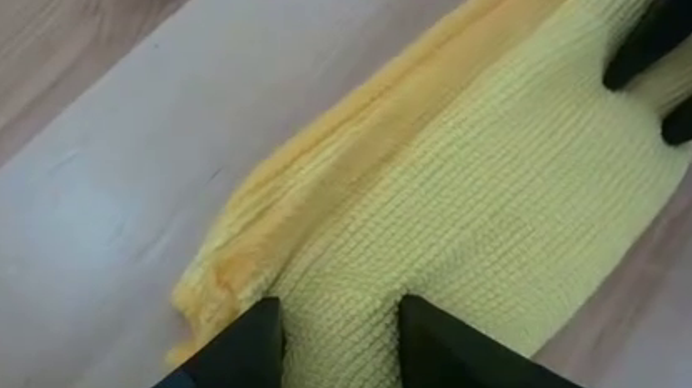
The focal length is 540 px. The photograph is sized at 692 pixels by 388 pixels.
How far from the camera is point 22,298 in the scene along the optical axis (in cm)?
10.9

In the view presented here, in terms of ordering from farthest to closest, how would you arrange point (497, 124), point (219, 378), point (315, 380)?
point (497, 124) > point (315, 380) > point (219, 378)

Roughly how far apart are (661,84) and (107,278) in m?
0.140

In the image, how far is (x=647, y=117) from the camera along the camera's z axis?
0.142m

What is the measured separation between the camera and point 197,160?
12.5cm

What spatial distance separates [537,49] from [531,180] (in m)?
0.032

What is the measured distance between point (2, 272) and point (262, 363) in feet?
0.233

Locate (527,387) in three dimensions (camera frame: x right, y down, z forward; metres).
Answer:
(0.022, 0.024, 0.069)

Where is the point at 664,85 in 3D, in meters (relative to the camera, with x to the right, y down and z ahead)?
(0.077, -0.026, 0.143)

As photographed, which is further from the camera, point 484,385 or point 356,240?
point 356,240

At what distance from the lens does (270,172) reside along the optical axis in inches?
4.94

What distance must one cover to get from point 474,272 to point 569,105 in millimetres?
47

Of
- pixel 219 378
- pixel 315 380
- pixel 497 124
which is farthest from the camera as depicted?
pixel 497 124

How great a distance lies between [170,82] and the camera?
0.128m

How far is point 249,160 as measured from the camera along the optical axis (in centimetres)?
12.7

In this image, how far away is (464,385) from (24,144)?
10.7 centimetres

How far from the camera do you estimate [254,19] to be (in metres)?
0.136

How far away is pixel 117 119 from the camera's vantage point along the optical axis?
0.123 meters

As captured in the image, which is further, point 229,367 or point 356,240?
point 356,240

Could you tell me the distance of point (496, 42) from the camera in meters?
0.135

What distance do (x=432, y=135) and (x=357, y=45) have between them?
3.3 cm

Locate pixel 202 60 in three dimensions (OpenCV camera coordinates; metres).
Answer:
(-0.035, -0.032, 0.131)

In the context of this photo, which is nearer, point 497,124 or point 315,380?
point 315,380
